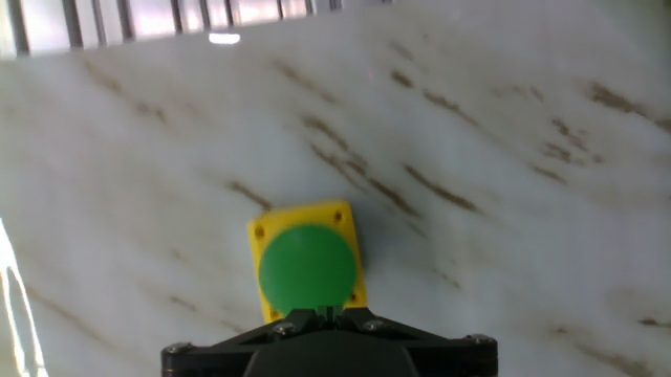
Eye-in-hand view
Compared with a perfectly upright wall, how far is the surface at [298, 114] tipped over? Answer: 90 deg
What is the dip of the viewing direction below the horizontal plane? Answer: 87 deg
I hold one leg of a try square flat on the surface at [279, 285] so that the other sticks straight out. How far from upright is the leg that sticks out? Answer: 4 deg
